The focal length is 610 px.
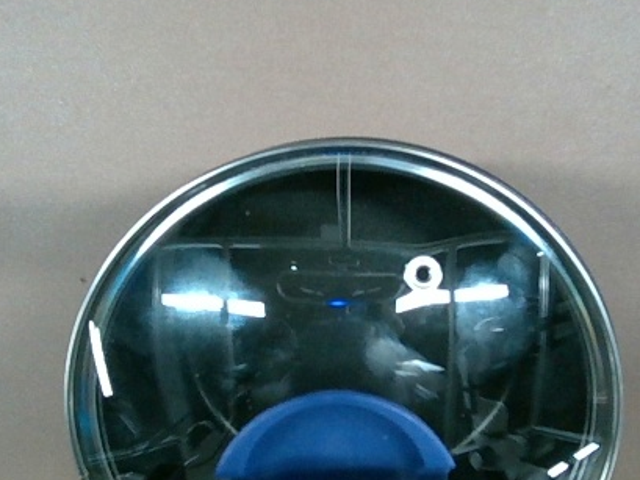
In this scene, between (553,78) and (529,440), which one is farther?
(553,78)

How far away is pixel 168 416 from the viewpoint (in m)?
0.196

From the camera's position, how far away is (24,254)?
0.897ft

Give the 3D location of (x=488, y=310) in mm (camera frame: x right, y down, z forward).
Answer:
(51, 21, 179)

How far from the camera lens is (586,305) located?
0.170m

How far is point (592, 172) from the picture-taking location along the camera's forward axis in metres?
0.248

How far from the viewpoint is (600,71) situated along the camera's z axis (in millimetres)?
242

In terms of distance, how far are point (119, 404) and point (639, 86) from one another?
23.0 centimetres

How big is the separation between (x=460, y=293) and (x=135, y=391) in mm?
106

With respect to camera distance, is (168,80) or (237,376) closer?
(237,376)

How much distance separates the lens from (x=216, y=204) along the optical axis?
18.4 centimetres

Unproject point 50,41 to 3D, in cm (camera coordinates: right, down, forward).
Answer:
(-10.7, -7.9, 25.8)

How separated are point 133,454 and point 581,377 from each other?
0.144 metres

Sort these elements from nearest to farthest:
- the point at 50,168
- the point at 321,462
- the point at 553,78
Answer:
the point at 321,462 < the point at 553,78 < the point at 50,168

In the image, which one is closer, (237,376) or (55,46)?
(237,376)

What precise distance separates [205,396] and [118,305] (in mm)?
39

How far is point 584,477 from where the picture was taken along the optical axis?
181 millimetres

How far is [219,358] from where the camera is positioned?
18.8 cm

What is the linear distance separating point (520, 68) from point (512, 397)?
0.135 m

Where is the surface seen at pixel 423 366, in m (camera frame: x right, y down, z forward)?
(0.031, 0.038, 0.177)

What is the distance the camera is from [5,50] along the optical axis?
0.260 metres

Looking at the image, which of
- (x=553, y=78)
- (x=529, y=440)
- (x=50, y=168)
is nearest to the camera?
(x=529, y=440)

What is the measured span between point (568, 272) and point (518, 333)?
2.4 cm
